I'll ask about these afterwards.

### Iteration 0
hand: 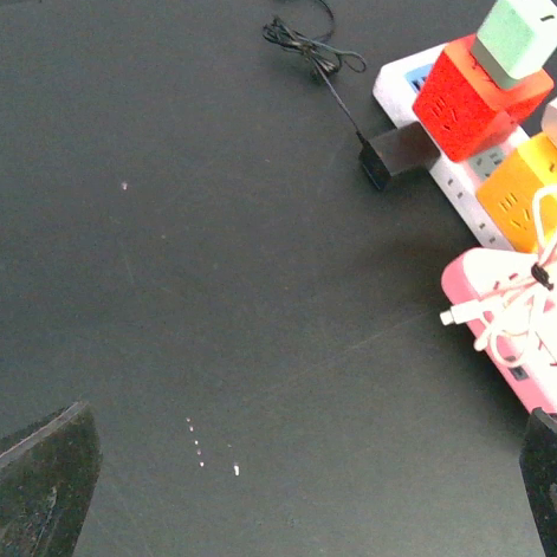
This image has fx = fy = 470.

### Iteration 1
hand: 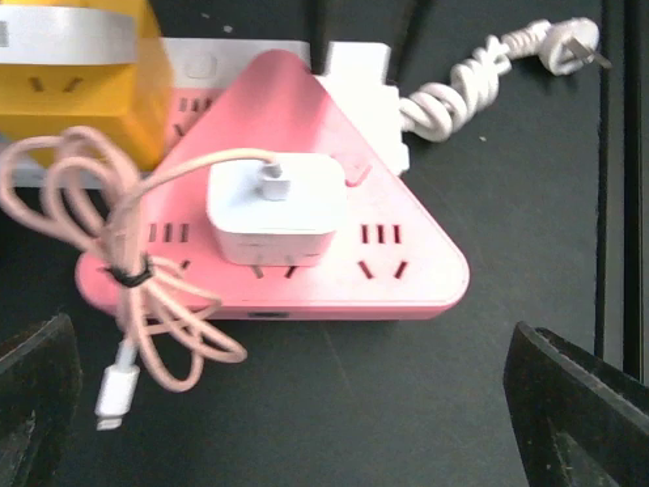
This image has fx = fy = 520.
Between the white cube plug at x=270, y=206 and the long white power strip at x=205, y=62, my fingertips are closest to the white cube plug.
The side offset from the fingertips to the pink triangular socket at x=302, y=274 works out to 0.1 inches right.
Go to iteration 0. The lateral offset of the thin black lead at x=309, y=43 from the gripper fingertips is 0.2 inches left.
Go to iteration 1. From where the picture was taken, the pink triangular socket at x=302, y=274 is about 7.6 inches away.
